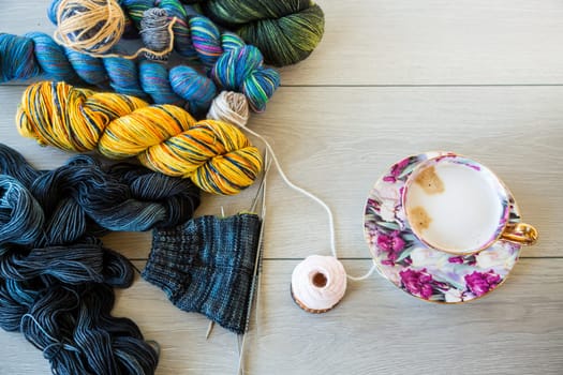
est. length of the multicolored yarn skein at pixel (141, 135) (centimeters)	21.7
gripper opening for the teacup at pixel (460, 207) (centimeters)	8.2
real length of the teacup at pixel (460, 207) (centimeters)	12.2
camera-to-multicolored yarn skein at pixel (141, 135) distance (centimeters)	59.7
